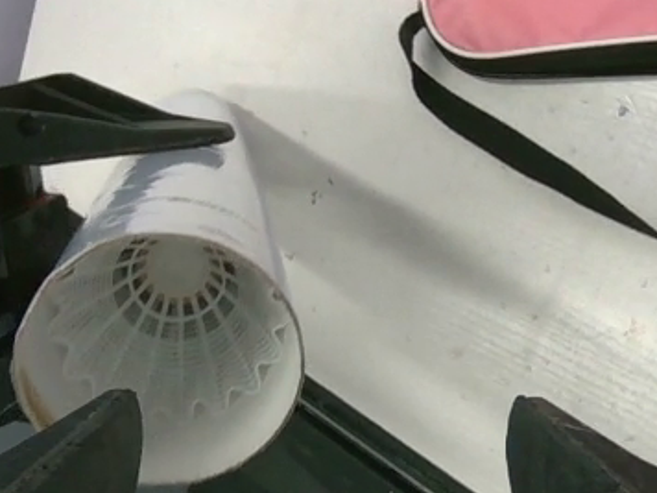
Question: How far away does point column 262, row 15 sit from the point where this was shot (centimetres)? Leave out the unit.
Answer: 55.2

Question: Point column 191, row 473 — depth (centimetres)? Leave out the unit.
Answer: 19.4

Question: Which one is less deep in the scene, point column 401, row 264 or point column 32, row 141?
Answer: point column 32, row 141

